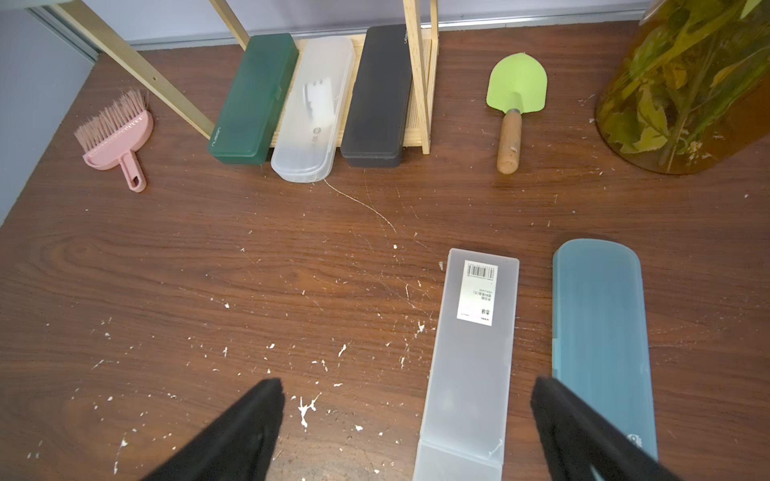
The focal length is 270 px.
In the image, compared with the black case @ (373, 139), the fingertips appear lower.
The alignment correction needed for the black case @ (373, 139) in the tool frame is 1.2 in left and 1.8 in up.
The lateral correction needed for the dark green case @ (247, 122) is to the left.
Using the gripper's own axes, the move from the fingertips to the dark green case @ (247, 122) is 8.3 in left, 2.3 in up and 13.4 in forward.
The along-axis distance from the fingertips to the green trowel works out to 14.2 in.
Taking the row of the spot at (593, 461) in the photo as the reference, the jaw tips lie above it.
